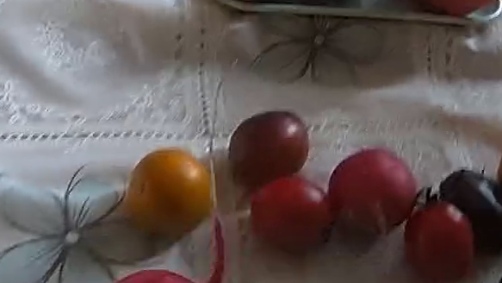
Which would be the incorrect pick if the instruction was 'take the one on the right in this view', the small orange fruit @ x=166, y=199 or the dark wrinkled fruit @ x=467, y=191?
The small orange fruit
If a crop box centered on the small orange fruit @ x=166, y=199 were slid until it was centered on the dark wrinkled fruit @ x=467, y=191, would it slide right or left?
Right
